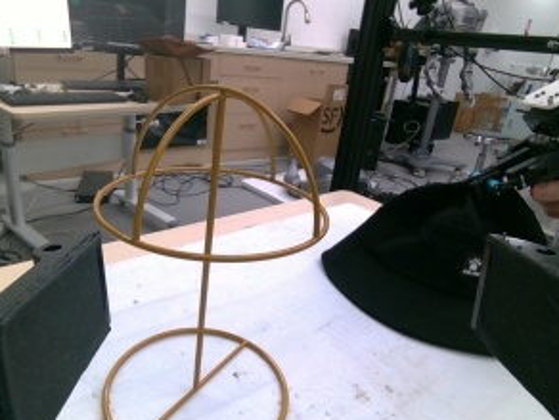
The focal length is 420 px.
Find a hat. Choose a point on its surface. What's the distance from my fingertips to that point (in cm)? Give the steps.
Where the fingertips would meet: pixel (284, 257), depth ≈ 11.4 cm
Hat: pixel (402, 265), depth ≈ 53.7 cm
Forward = object depth - fingertip depth = 53.7 - 11.4 = 42.3 cm
Right of the fingertips ≈ 18.9 cm
Down from the fingertips ≈ 3.8 cm
Straight-line distance = sqrt(forward^2 + right^2 + down^2) = sqrt(42.3^2 + 18.9^2 + 3.8^2) = 46.5 cm
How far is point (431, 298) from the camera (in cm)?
51.2
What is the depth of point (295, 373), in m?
0.403
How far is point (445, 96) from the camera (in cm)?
384.9
